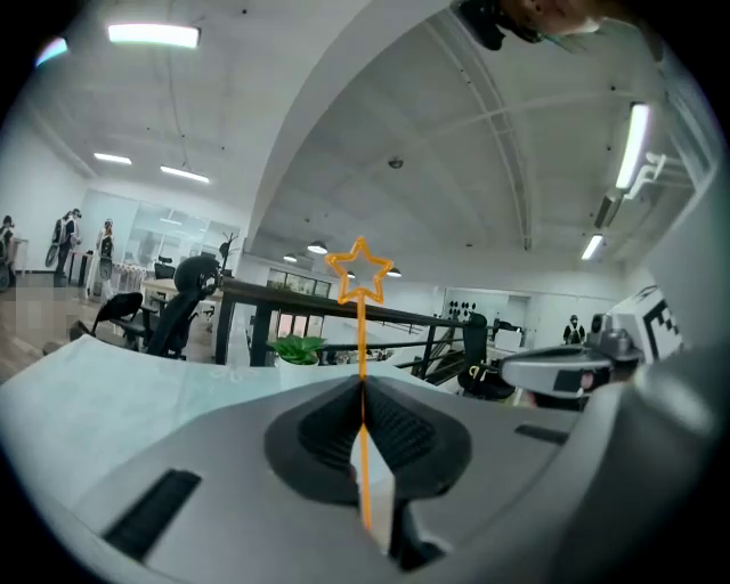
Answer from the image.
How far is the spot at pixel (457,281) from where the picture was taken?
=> 17.3ft
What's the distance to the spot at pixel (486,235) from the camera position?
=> 13.7ft
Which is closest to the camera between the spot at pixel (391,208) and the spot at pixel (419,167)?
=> The spot at pixel (419,167)
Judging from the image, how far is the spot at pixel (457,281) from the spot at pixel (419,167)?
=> 12.9ft
